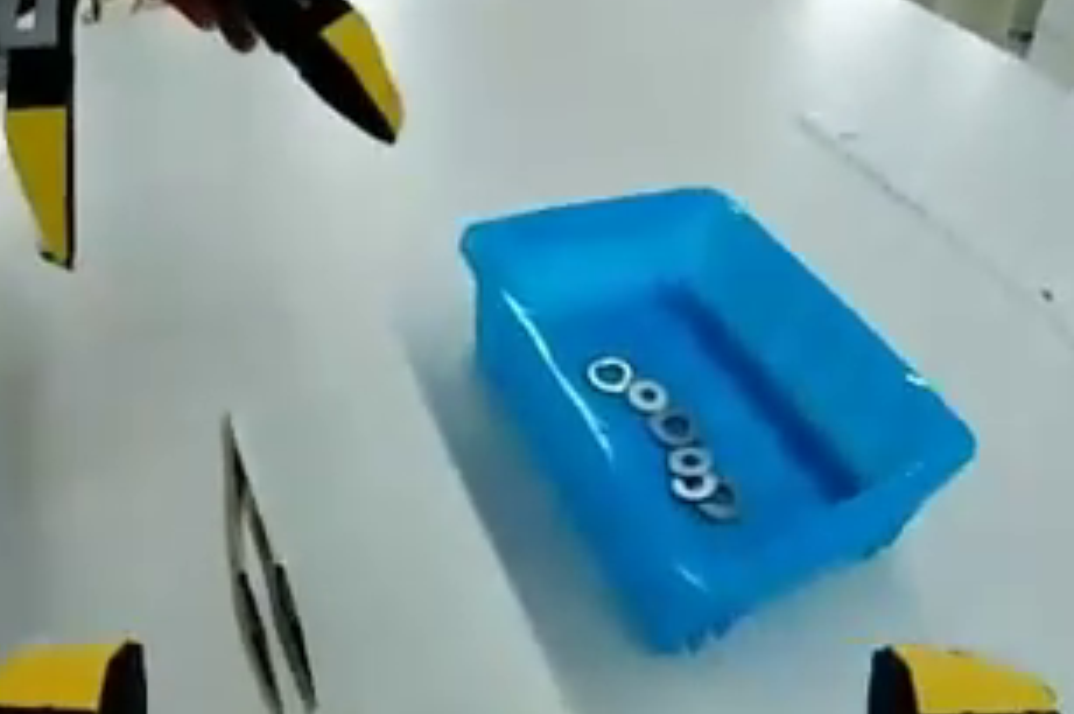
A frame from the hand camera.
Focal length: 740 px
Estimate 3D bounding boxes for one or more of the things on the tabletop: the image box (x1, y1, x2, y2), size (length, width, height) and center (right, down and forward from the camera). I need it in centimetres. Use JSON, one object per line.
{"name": "blue plastic tray", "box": [462, 189, 976, 651], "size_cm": [17.3, 12.8, 5.2], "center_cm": [5.8, 1.2, 25.9]}

